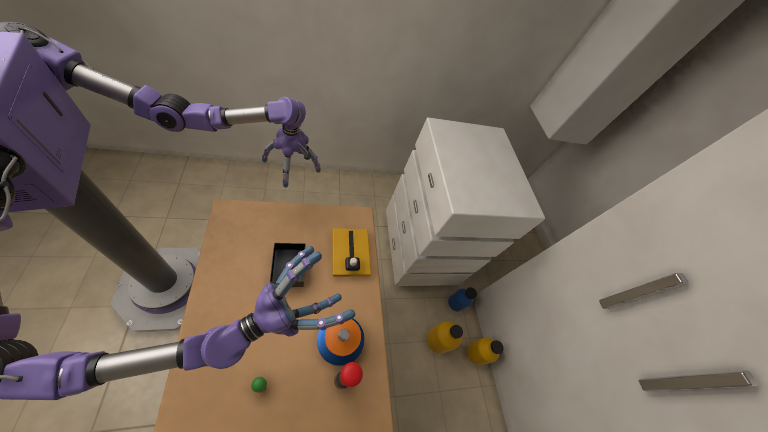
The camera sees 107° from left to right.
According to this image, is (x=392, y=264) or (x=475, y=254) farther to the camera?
(x=392, y=264)

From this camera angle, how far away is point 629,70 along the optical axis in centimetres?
162.2

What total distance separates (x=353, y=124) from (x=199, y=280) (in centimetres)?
154.3

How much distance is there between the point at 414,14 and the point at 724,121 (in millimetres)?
1819

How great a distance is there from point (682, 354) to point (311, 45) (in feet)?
7.13

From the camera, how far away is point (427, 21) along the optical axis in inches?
64.41

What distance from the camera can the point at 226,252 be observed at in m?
1.12

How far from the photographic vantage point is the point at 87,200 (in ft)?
3.21

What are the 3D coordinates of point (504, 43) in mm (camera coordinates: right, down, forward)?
(746, -1068, 1786)

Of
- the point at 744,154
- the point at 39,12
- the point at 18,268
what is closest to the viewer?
the point at 744,154

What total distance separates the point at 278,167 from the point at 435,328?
1780 millimetres

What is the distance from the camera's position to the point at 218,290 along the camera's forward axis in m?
1.04

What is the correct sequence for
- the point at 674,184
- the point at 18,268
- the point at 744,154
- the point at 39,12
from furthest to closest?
the point at 18,268 → the point at 39,12 → the point at 674,184 → the point at 744,154

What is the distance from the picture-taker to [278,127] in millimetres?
2150

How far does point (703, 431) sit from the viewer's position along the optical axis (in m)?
0.93

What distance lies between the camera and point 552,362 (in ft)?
4.89

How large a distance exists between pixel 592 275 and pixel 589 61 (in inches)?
52.03

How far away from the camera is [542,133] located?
2476 millimetres

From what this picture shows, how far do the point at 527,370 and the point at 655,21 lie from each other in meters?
1.93

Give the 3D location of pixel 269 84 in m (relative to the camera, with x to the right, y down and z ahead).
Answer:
(-0.738, -0.848, 1.859)

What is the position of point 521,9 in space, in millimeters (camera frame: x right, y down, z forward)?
(778, -1168, 1632)

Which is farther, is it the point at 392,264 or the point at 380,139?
the point at 380,139
